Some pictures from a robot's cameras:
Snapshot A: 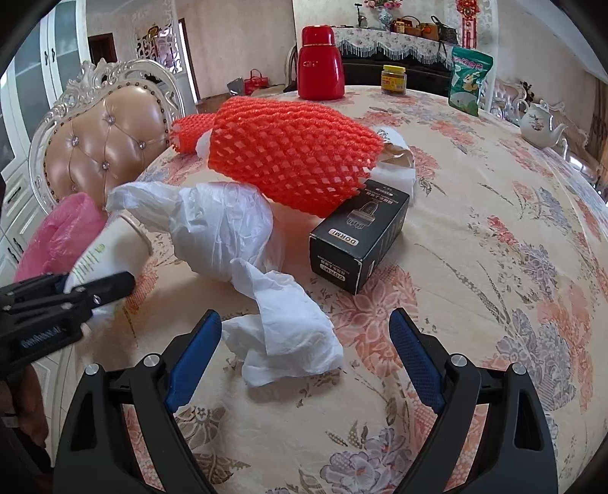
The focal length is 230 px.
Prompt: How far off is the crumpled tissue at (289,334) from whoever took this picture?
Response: Roughly 4.1 inches from the viewpoint.

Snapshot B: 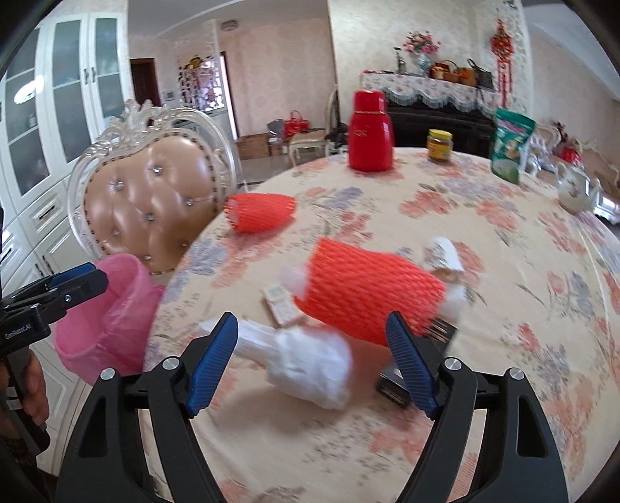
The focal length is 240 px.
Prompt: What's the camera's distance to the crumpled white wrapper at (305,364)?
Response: 6.3 inches, roughly.

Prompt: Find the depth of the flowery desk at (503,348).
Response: Close to 7.6 inches.

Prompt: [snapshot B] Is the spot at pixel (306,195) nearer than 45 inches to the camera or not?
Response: yes

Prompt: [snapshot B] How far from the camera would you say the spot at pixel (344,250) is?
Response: The depth is 7.3 inches.

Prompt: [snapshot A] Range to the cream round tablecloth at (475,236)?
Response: Depth: 7.4 inches.

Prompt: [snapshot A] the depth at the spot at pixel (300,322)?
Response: Its depth is about 4.3 inches.

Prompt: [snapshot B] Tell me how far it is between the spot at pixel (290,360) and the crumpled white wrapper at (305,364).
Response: The distance is about 0.5 inches.

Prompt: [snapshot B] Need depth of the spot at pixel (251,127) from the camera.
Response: 145.6 inches, roughly.

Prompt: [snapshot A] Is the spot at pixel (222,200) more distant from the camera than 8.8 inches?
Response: no

